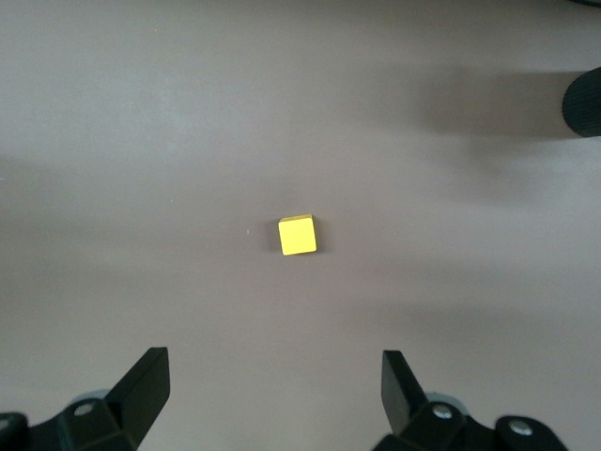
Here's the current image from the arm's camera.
**Question:** distance from the yellow block near x=298, y=235 to point x=454, y=81?
**Answer:** About 12.7 inches, straight-line.

**Question:** What's the distance to the yellow block near x=298, y=235 from the camera position?
**Answer:** 20.6 inches.

**Question:** Distance of point x=160, y=93 from the lens?
**Answer:** About 21.4 inches.

**Question:** Point x=419, y=77 from point x=44, y=21, distance?
**Answer:** Around 22.0 inches.

